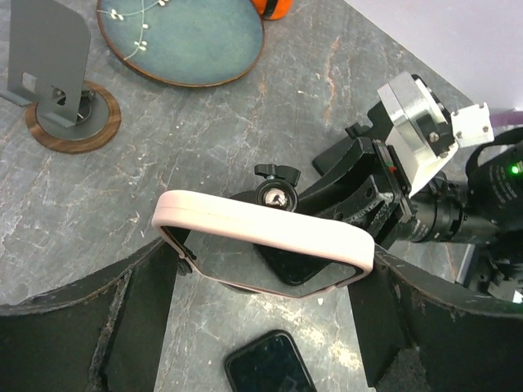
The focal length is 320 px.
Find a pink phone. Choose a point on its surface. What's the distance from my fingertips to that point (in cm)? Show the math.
Where the fingertips would meet: at (262, 237), depth ≈ 14.9 cm
Pink phone: at (230, 224), depth ≈ 9.0 cm
Forward = object depth - fingertip depth = 9.0 - 14.9 = -5.9 cm
Right of the fingertips ≈ -0.9 cm
Down from the fingertips ≈ -1.1 cm
Total distance = √(forward² + right² + down²) = √((-5.9)² + (-0.9)² + (-1.1)²) = 6.1 cm
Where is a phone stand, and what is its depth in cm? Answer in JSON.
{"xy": [73, 118], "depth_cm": 29.7}
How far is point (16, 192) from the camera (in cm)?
31.6
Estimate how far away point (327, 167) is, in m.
0.42
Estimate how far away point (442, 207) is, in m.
0.26
